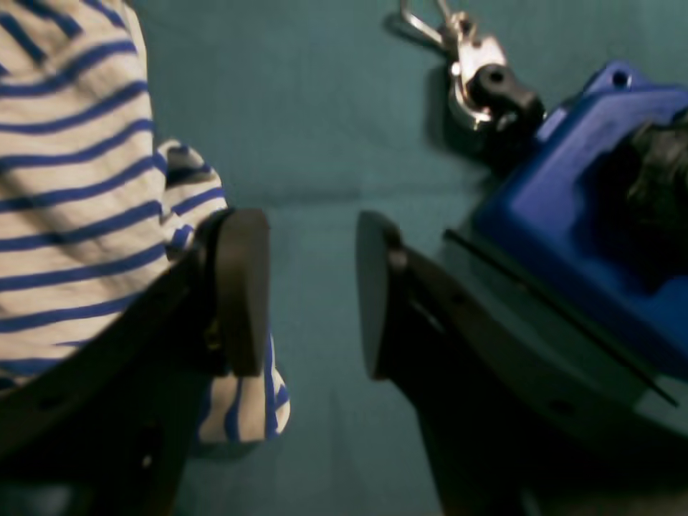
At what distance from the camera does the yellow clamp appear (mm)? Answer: I can't answer that: there isn't a yellow clamp in the photo.
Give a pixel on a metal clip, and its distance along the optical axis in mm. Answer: [466, 50], 194 mm
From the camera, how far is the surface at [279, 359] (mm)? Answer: approximately 196 mm
